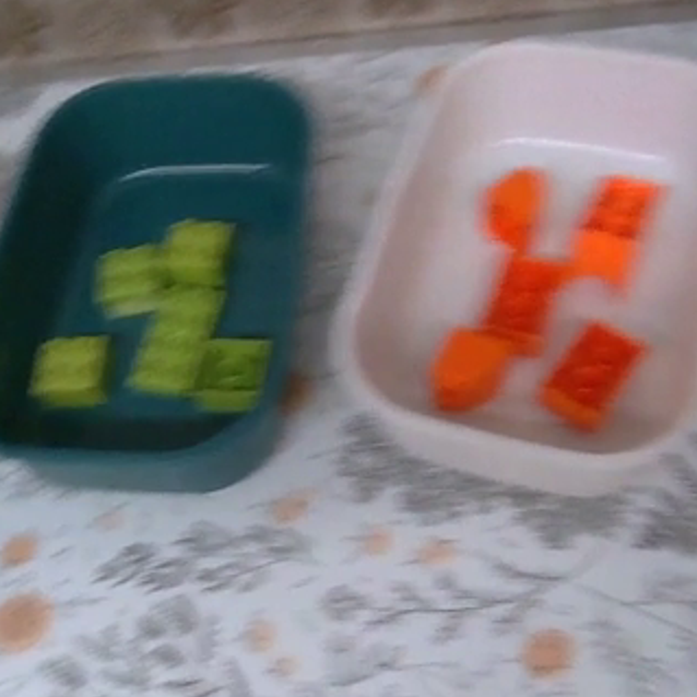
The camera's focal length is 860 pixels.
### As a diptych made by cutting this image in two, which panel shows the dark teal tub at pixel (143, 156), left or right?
left

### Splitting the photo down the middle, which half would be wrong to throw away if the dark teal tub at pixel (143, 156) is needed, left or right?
left

